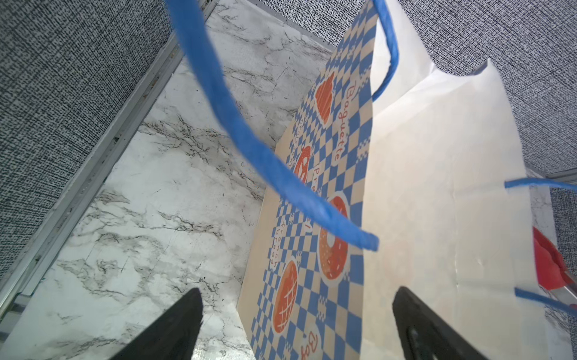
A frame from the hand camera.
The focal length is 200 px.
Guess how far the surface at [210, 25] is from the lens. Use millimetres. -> Roughly 404 mm from the viewpoint.
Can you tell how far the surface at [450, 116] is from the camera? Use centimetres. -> Depth: 19.8 cm.
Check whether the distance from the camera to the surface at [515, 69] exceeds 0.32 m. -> yes
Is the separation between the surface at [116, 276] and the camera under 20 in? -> yes
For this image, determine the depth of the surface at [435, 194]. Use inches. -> Somewhere near 7.9 in.
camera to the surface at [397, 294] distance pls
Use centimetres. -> It's about 8.8 cm away.
